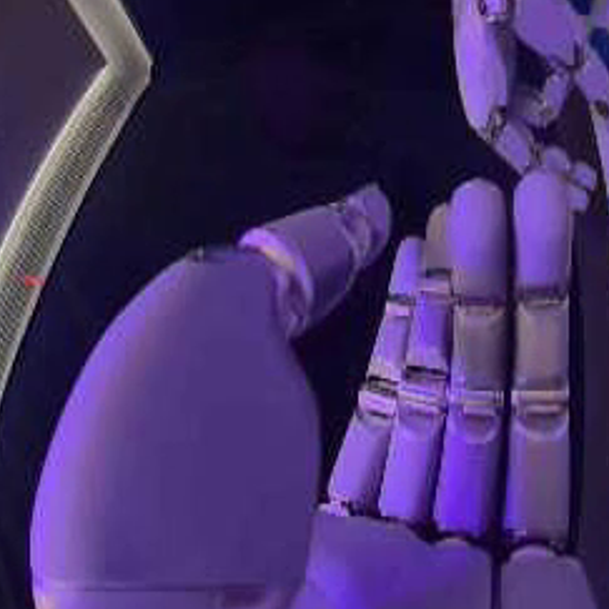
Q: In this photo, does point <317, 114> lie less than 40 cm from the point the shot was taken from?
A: no
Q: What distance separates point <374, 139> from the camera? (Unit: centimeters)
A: 75.8 cm
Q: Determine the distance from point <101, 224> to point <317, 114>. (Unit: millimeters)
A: 899 mm
